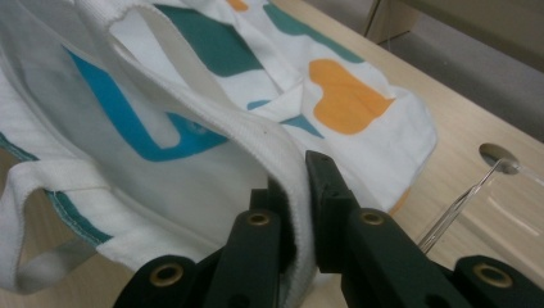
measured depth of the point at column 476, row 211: 0.3 m
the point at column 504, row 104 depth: 1.5 m
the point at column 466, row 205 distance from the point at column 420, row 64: 1.7 m
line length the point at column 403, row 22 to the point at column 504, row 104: 0.8 m
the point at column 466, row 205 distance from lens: 0.3 m
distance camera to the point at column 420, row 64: 1.7 m
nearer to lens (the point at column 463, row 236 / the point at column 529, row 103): the point at column 463, row 236
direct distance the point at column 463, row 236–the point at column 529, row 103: 1.9 m
